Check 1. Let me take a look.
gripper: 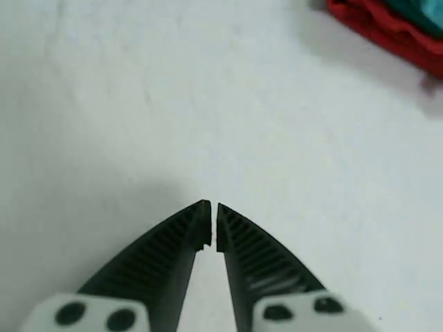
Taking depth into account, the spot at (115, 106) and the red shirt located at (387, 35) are 16.4 cm apart.
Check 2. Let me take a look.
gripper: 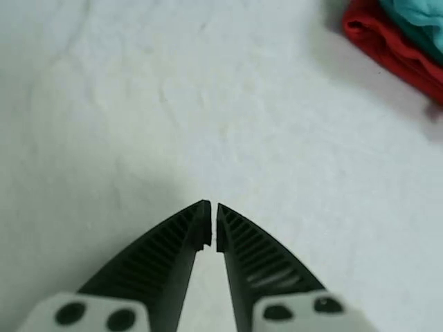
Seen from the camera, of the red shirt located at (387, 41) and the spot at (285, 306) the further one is the red shirt located at (387, 41).
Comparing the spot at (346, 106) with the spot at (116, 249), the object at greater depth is the spot at (346, 106).
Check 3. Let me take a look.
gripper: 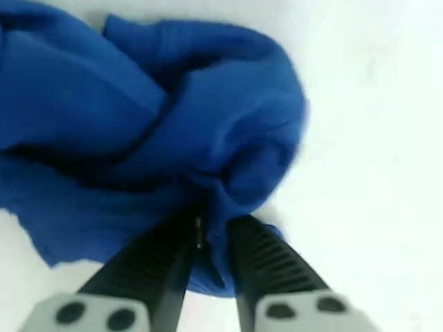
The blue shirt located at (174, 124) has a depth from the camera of 10.8 cm.
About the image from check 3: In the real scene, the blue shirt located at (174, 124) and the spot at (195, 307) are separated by 9.4 cm, point to point.
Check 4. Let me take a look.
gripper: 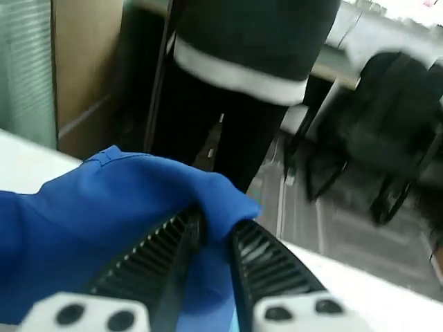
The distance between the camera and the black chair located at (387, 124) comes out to 190.9 cm.
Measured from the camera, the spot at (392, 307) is 53.3 cm away.
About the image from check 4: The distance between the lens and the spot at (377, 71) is 183.4 cm.
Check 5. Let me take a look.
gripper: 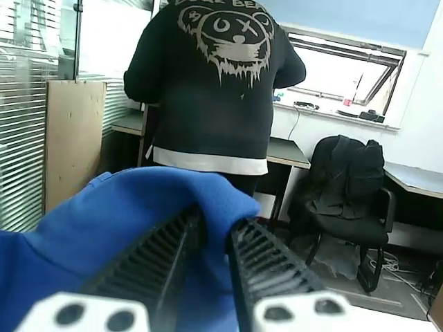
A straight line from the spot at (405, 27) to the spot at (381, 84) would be 39.1 cm long.
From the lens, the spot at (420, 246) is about 246.5 cm away.
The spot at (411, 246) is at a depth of 247.7 cm.
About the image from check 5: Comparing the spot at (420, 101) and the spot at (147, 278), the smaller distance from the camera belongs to the spot at (147, 278).
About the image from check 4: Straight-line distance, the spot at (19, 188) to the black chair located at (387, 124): 195.0 cm.
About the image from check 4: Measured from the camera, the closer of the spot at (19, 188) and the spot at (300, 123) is the spot at (19, 188).
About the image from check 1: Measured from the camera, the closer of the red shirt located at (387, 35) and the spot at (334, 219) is the spot at (334, 219).
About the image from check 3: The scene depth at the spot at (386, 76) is 11.9 cm.
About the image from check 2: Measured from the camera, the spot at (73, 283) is 13.2 cm away.
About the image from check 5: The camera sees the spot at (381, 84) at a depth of 226.4 cm.
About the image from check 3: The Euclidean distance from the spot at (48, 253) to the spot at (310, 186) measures 11.3 cm.
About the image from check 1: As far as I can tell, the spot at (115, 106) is 15.6 cm from the camera.
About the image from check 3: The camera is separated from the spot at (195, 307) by 15.2 cm.
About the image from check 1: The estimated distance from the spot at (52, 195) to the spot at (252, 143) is 9.8 cm.
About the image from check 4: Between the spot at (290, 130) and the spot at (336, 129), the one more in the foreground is the spot at (336, 129).
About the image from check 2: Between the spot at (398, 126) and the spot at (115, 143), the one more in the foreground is the spot at (115, 143).
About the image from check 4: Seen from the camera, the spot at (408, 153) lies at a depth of 187.4 cm.
